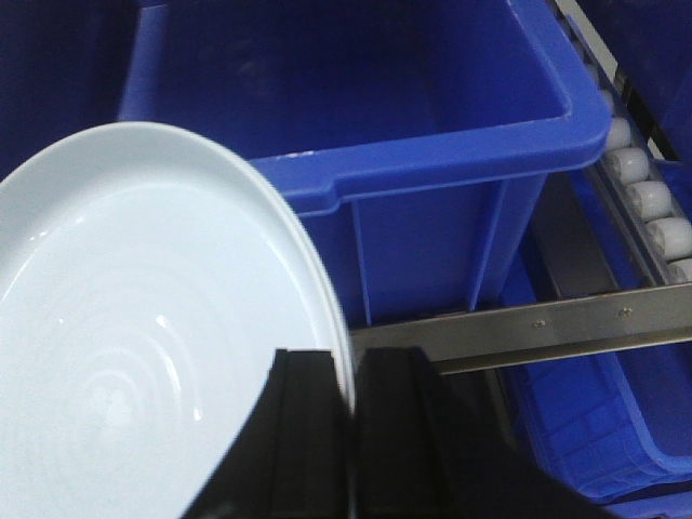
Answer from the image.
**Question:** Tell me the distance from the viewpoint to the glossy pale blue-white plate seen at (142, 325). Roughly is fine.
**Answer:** Around 16 centimetres

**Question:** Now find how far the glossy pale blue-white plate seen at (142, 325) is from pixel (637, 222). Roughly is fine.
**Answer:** Around 39 centimetres

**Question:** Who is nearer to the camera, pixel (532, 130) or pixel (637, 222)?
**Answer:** Pixel (532, 130)

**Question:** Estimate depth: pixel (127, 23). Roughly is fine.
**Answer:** Around 60 centimetres

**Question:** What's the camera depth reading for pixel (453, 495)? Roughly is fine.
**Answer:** Around 7 centimetres

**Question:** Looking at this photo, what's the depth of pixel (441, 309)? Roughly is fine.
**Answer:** Around 35 centimetres

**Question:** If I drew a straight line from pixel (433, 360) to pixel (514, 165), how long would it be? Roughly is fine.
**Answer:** Around 21 centimetres

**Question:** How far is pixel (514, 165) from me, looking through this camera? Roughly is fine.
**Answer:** Around 22 centimetres

